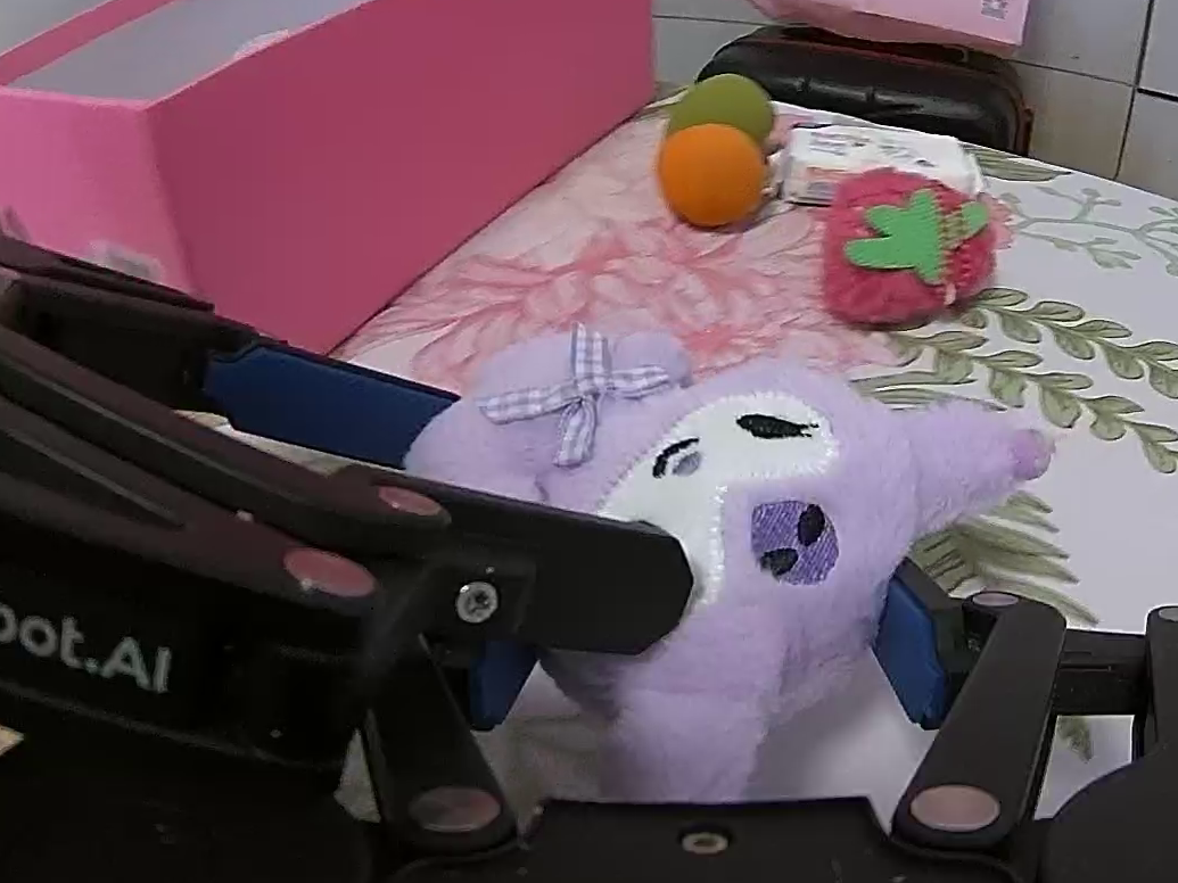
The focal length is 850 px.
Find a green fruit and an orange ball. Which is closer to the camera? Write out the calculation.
Green fruit: at (723, 98), depth ≈ 36.0 cm
Orange ball: at (710, 170), depth ≈ 32.2 cm
Compare the depths: 32.2 < 36.0
Answer: orange ball
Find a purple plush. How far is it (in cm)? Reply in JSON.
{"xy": [792, 488], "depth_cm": 12.4}
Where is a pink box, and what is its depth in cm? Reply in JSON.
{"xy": [280, 129], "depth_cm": 22.7}
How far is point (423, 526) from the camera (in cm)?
8.1
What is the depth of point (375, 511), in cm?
7.7
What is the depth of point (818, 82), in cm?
85.2
